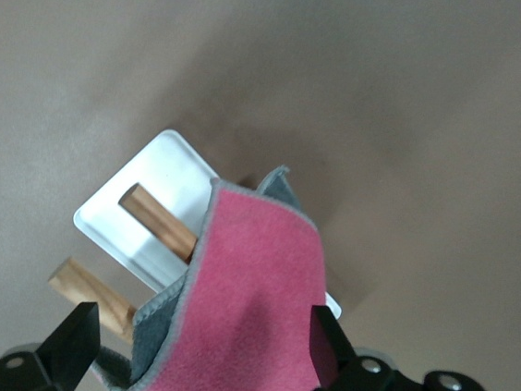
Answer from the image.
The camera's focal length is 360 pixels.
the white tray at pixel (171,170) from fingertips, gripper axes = Left by 0.03 metres / up by 0.07 metres / forward by 0.11 metres.
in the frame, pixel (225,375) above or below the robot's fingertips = Below.
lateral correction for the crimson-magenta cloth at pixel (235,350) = Right.
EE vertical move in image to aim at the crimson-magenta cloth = Down.
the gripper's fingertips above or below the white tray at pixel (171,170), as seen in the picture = Below.
